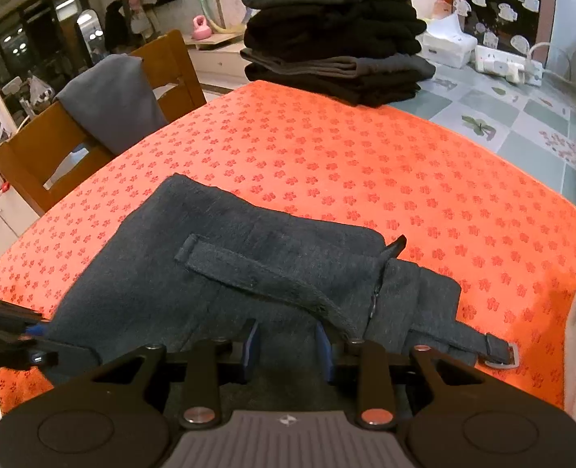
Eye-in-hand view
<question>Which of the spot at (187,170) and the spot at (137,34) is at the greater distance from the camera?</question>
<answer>The spot at (137,34)</answer>
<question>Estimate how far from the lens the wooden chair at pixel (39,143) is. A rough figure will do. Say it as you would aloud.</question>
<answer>Thirty-five centimetres</answer>
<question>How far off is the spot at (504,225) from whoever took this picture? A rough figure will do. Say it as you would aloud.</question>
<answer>Twenty-three centimetres</answer>
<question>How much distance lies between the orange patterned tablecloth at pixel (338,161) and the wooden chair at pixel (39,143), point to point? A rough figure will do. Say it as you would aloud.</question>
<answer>Forty-six centimetres</answer>
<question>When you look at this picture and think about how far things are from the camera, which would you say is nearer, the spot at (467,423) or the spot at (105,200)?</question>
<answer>The spot at (467,423)</answer>
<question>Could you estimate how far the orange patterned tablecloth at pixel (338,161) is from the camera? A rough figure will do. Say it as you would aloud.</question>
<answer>Thirty centimetres</answer>
